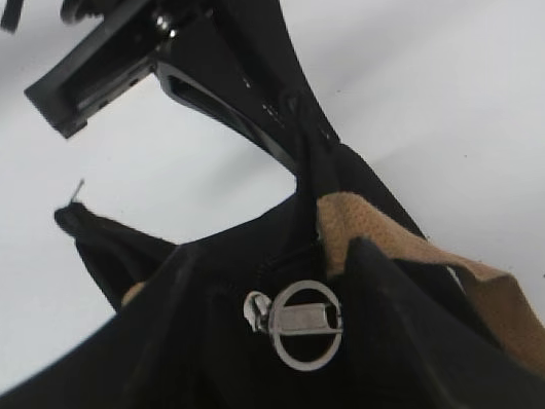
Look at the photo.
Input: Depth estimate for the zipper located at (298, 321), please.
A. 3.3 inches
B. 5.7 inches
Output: B
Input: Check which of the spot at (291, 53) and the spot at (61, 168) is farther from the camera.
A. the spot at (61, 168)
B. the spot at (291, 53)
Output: A
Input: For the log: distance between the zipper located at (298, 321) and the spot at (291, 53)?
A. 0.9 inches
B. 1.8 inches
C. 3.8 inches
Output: C
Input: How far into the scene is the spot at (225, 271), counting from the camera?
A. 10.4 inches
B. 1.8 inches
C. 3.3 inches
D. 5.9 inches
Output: D
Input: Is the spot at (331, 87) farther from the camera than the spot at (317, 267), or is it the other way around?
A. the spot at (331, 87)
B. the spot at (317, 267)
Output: A
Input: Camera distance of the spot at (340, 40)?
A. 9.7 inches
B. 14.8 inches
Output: B
